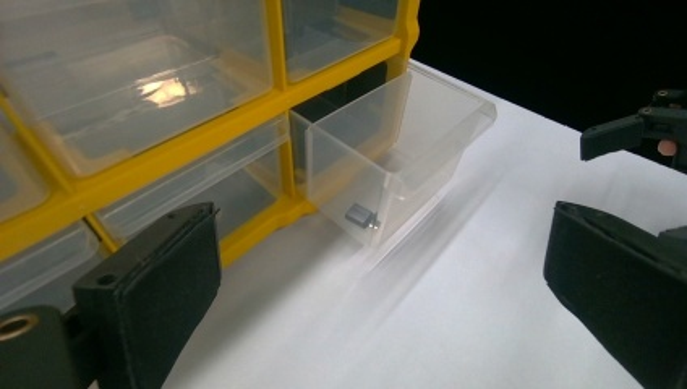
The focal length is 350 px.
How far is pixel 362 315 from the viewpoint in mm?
246

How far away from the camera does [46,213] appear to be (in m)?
0.145

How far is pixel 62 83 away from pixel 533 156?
395 mm

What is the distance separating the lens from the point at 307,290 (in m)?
0.255

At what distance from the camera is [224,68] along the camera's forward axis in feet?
0.603

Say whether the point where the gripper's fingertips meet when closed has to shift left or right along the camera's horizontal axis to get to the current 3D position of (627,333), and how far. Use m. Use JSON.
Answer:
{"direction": "right", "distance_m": 0.048}

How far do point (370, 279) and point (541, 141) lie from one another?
0.271 metres

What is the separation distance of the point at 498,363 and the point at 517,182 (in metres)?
0.185

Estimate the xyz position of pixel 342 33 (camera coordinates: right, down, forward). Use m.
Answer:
(-0.001, -0.108, 0.235)

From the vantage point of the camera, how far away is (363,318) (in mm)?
244

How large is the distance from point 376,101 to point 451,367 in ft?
0.636

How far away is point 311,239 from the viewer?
28.7cm

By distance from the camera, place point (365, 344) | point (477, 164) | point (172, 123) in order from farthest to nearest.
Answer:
point (477, 164)
point (365, 344)
point (172, 123)

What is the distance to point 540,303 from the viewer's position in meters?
0.259

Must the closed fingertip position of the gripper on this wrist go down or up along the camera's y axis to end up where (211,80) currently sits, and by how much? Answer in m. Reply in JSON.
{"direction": "up", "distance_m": 0.067}

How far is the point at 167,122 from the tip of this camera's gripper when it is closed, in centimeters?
12.2

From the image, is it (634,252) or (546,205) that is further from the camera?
(546,205)

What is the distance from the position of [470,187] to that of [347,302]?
17.1 centimetres

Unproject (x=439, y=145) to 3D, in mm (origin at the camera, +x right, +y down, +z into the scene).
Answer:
(59, -30, 216)

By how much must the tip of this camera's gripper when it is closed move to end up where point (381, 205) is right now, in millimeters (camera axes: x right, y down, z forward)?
(14, -1, 105)

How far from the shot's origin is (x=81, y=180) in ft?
0.507

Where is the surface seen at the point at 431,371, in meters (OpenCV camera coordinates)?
(0.056, 0.113, 0.223)

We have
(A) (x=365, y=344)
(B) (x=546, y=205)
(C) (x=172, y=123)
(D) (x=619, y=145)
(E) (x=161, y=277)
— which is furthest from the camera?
(B) (x=546, y=205)

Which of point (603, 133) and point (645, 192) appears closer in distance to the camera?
point (603, 133)

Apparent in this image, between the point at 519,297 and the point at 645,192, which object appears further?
the point at 645,192

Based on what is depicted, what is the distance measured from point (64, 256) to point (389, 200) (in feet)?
0.537

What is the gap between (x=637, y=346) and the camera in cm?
6.9
